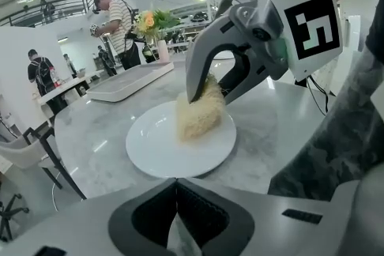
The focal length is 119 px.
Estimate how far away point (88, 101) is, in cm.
37.7
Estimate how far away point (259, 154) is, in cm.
12.2
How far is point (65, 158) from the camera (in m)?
0.167
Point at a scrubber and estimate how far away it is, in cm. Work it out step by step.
Pixel: (199, 118)
Edges: (176, 127), (222, 94)
Size in the image = sqrt((222 - 176)^2 + (127 - 94)^2) = 57 px
Physical size ≈ 7.3 cm
Distance = focal length * physical size / size in the image = 119 * 7.3 / 57 = 15.2 cm
